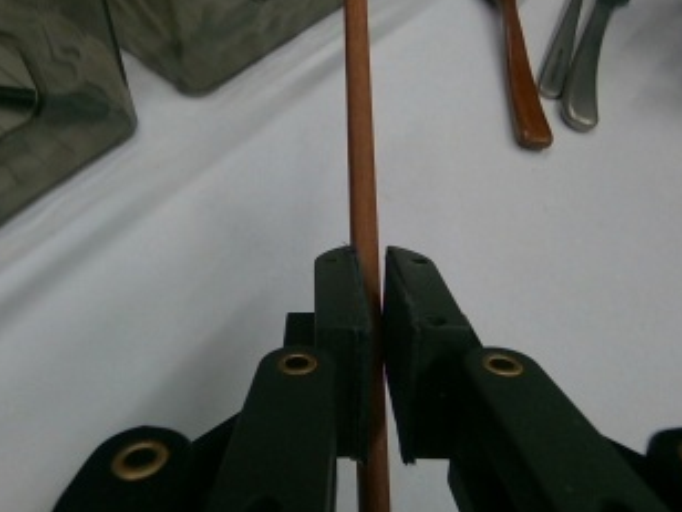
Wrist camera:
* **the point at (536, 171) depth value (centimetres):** 21.5
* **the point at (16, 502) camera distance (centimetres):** 12.3
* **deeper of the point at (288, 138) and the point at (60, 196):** point at (288, 138)
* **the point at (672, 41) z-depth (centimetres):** 29.0
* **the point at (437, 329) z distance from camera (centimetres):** 7.7
